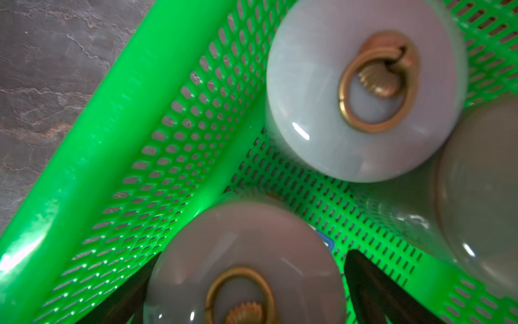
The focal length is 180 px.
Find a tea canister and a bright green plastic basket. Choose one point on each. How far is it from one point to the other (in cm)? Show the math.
Tea canister: pixel (243, 252), depth ≈ 6.5 cm
Bright green plastic basket: pixel (92, 145), depth ≈ 6.5 cm
Gap in the image plane ≈ 6.5 cm
Depth gap = 6.5 - 6.5 = 0.0 cm
Distance = sqrt(gap in the image plane^2 + depth gap^2) = sqrt(6.5^2 + 0.0^2) = 6.5 cm
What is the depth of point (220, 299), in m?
0.06
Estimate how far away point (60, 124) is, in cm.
16.5
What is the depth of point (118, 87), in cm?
6.5
